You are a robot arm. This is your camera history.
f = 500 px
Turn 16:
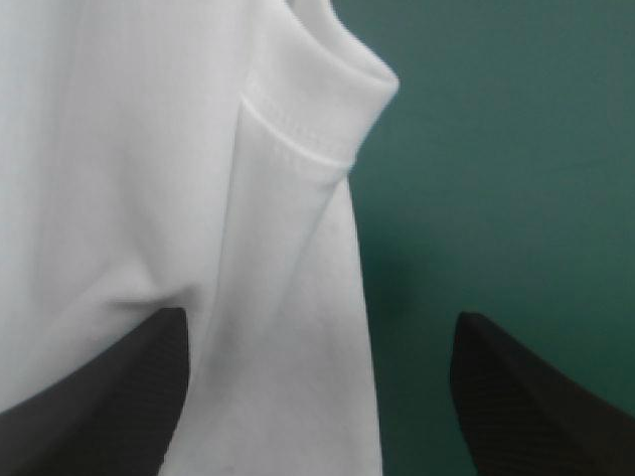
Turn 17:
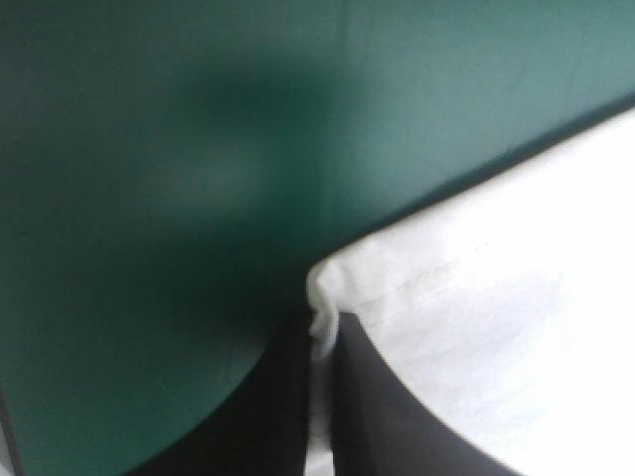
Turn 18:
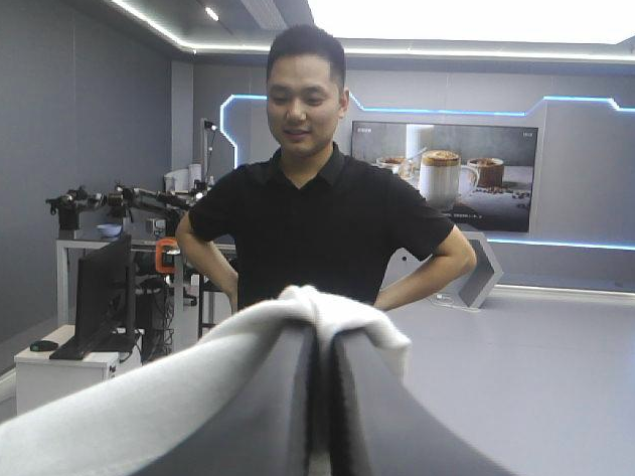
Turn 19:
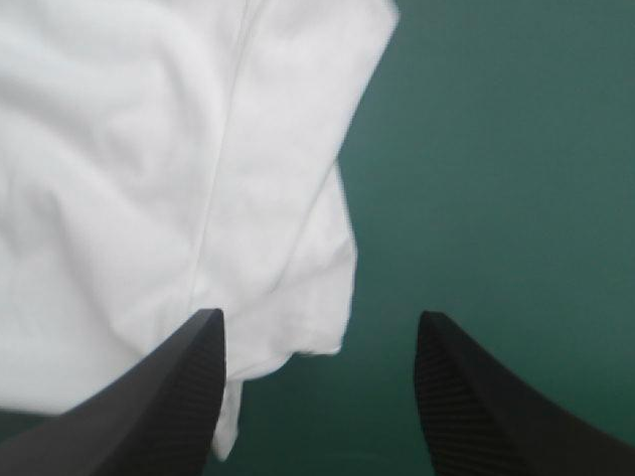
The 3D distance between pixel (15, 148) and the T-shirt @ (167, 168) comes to 7.5 cm.
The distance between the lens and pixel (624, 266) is 28.0 cm.
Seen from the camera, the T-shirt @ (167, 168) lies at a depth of 25.6 cm.
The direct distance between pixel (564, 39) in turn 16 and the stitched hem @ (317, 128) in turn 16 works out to 7.6 cm.
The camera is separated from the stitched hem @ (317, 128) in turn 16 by 13.0 cm.
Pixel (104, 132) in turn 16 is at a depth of 12.7 cm.
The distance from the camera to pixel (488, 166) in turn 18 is 508.1 cm.
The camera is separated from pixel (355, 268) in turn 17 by 11.2 cm.
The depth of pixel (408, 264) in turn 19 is 27.3 cm.
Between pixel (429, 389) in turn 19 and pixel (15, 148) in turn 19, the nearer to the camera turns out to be pixel (429, 389) in turn 19.
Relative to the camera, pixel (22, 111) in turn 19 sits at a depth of 24.8 cm.
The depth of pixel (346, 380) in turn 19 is 27.8 cm.
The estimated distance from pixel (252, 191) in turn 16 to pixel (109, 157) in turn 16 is 3.7 cm.
